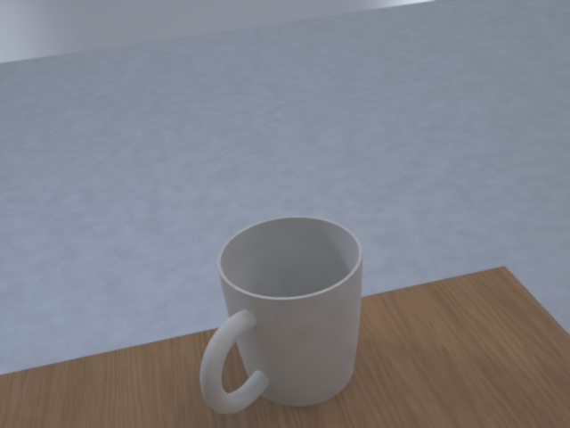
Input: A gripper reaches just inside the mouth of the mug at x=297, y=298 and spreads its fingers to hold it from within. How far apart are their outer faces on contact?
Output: 71 mm
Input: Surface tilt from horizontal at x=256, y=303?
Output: 89 deg
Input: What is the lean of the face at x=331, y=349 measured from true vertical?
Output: 5 deg
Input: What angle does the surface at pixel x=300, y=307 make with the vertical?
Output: 1 deg
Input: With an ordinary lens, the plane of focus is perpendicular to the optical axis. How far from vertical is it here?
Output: 31 deg
